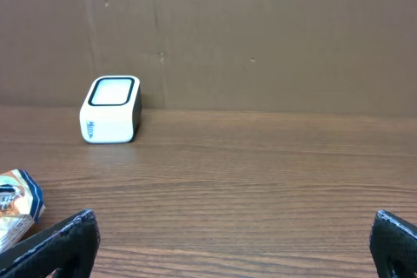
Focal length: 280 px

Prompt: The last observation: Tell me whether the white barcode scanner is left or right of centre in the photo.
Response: left

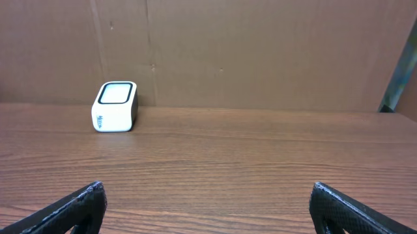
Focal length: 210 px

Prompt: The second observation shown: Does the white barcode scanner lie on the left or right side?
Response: left

